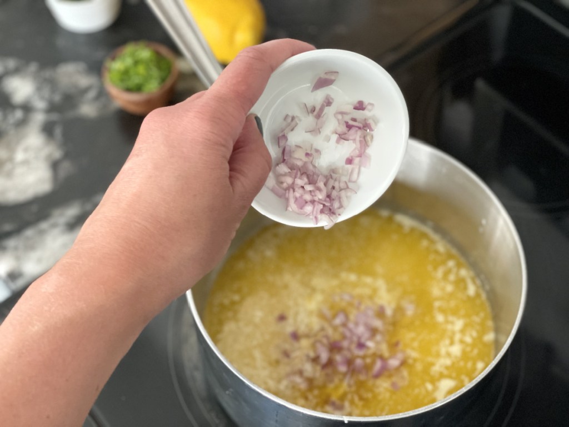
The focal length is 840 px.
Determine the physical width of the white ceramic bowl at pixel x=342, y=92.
Around 9.7cm, I'd say.
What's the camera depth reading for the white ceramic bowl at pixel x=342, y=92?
The white ceramic bowl at pixel x=342, y=92 sits about 47.6cm away.
